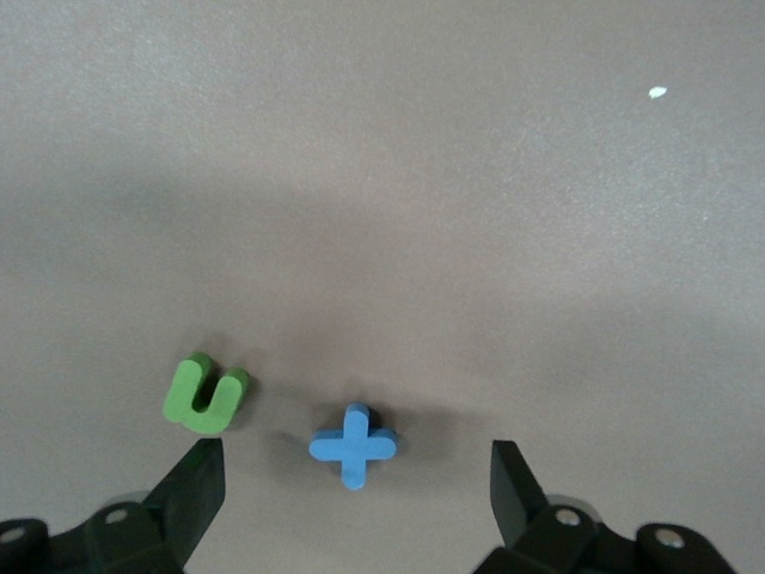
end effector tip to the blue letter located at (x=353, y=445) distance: 0.4 inches
